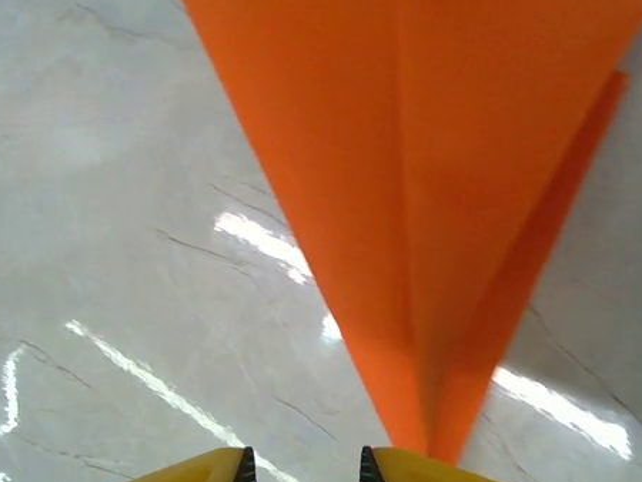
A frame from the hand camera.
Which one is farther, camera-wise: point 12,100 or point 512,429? Point 12,100.
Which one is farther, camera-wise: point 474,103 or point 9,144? Point 9,144.
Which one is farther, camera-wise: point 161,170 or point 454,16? Point 161,170.
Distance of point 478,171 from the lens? Roughly 0.106 m.
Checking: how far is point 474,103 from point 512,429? Roughly 0.066 m.
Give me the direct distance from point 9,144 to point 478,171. Roughly 0.134 m.
